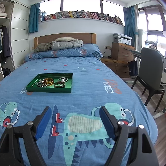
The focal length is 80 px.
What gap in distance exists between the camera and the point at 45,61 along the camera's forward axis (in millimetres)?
1105

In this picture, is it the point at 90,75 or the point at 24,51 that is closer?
the point at 90,75

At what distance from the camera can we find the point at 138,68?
1556 mm

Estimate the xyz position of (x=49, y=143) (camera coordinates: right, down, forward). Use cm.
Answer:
(-10.8, 20.6, 19.0)

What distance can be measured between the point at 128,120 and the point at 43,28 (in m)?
2.296

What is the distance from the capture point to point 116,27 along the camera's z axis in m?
1.587

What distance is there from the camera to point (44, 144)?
180mm

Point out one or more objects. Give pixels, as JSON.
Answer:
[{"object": "dark bangle", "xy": [59, 84]}, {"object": "chair", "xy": [152, 75]}]

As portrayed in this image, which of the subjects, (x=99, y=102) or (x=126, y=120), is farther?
(x=99, y=102)

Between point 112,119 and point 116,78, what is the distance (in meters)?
0.660

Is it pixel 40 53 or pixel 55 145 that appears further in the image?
pixel 40 53

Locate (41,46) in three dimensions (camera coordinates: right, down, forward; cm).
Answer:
(-80.0, -73.2, 127.0)

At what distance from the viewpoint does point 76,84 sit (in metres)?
0.536

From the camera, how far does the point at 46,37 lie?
1.560 m

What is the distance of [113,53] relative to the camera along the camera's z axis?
5.920ft

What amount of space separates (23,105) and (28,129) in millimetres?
377

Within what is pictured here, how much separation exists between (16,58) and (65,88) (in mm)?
1648

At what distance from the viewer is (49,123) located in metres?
0.261
